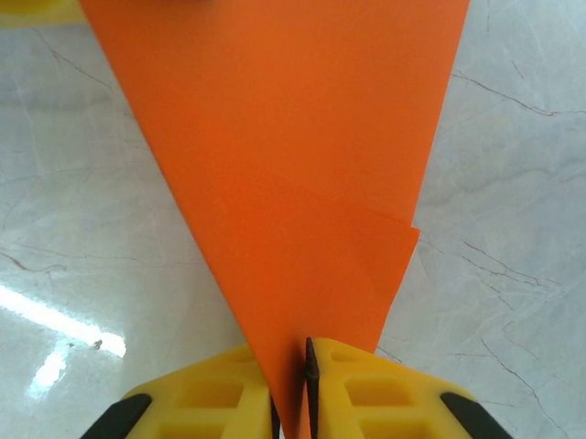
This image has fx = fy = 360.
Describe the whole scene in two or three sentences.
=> A bright orange folded sheet lies across a pale, glossy surface with thin dark veins like marble. Yellow gripper fingers with dark tips reach in from the bottom edge and meet at the sheet's narrow end. A patch of bright light reflects off the surface at the left, and part of something yellow shows in the top left corner.
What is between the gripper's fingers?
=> The narrow end of the orange sheet
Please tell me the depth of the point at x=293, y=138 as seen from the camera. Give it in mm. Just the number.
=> 96
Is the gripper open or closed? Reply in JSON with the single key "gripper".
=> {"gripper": "closed"}
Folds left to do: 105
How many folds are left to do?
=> There are 105 folds left to do.
